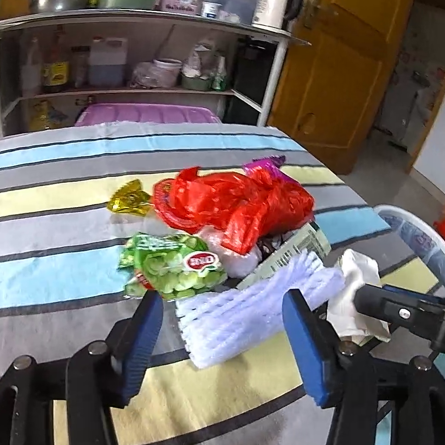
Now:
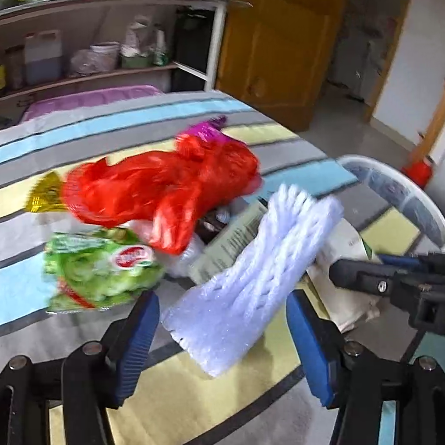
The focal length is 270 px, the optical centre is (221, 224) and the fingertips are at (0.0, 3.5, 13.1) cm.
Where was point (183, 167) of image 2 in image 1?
[256, 190]
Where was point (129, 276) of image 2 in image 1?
[197, 276]
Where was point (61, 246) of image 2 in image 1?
[142, 243]
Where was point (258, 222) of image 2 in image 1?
[305, 245]
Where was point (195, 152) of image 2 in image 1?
[265, 181]
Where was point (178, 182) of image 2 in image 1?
[251, 200]
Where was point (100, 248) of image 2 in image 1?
[175, 250]
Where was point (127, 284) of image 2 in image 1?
[194, 283]
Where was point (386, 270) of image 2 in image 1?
[410, 299]
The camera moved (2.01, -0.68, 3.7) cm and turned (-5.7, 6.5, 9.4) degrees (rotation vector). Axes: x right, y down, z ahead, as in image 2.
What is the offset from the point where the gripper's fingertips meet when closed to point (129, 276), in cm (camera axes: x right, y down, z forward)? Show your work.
In image 1: (197, 276)
Lens distortion: too large to triangulate
Estimated depth ≈ 12.8 cm
Right of the camera ≈ -4.6 cm
Down from the camera ≈ 2.6 cm
Offset = (right, down, depth) - fingertips = (-4.6, 2.6, 12.8) - (0.0, 3.5, 13.1) = (-4.6, -0.9, -0.3) cm
If I closed now, would that point be between the fingertips? maybe
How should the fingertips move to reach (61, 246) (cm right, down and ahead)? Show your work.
In image 1: (142, 243)
Lens distortion: too large to triangulate
Estimated depth ≈ 12.2 cm
Right of the camera ≈ -8.3 cm
Down from the camera ≈ 1.1 cm
Offset = (right, down, depth) - fingertips = (-8.3, 1.1, 12.2) - (0.0, 3.5, 13.1) = (-8.3, -2.4, -0.9) cm
If I closed now, would that point be between the fingertips? no
